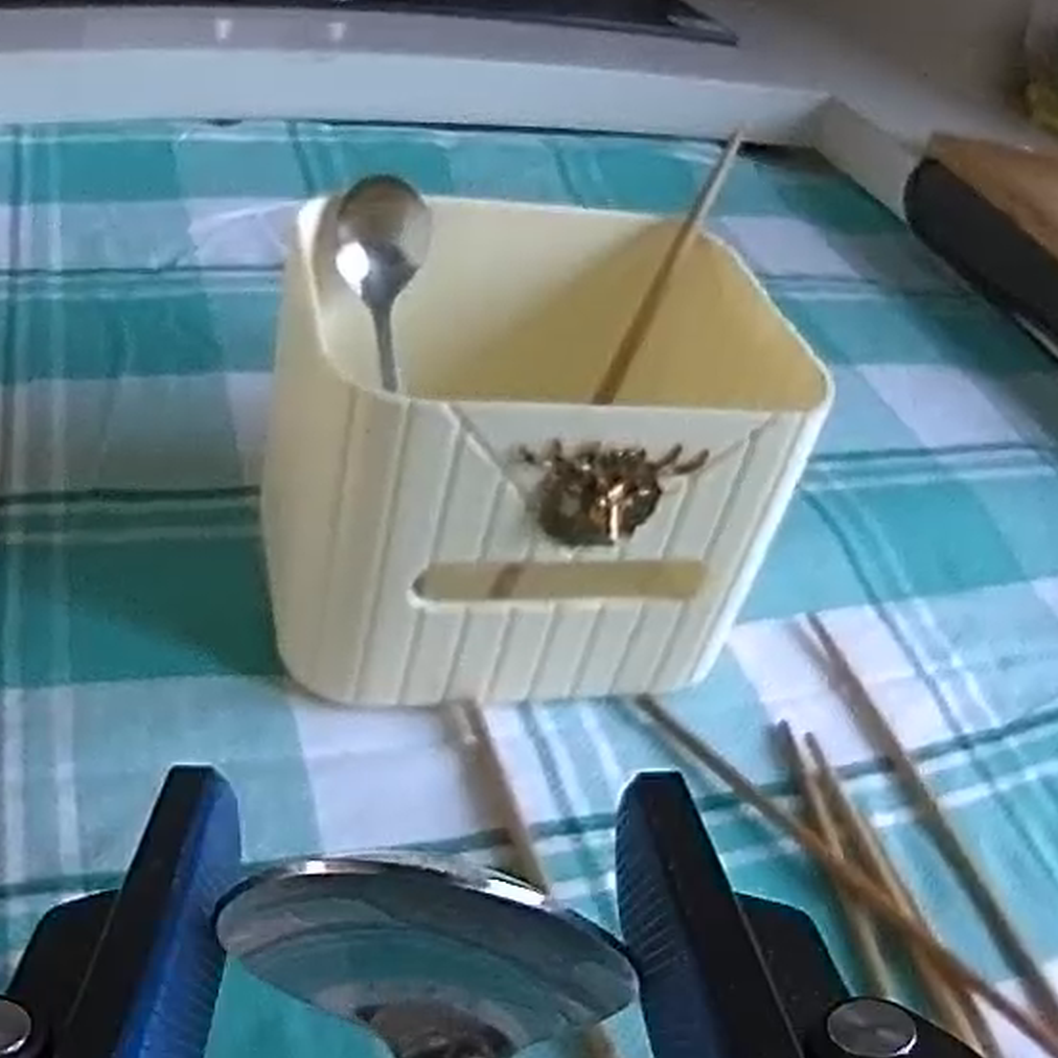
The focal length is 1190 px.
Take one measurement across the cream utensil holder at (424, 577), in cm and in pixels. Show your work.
Physical span ≈ 17.7 cm
Edge pixels: (529, 698), (561, 208)
Span in pixels = √((561 - 529)² + (698 - 208)²) = 491 px
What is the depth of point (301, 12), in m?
0.78
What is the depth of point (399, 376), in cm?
41.1
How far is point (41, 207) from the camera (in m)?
0.62
